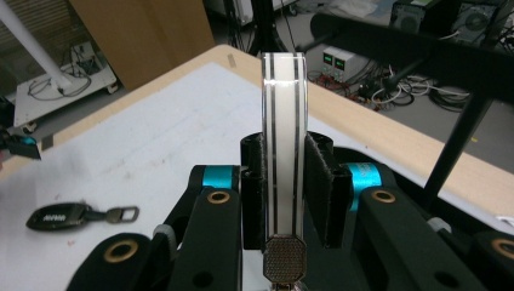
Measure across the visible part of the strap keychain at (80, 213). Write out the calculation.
Actual size ≈ 15.1 cm
Endpoints: (27, 219), (137, 208)
Apparent size = √((137 - 27)² + (219 - 208)²) = 111 px
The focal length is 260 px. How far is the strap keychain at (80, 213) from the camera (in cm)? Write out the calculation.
Depth = focal length × actual size / apparent size = 260 × 15.1 / 111 = 35.4 cm
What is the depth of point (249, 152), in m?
0.093
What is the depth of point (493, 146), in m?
1.021
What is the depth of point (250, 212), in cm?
8.1
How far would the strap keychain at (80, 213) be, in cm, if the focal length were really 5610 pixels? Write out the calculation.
Depth = focal length × actual size / apparent size = 5610 × 15.1 / 111 = 763.2 cm
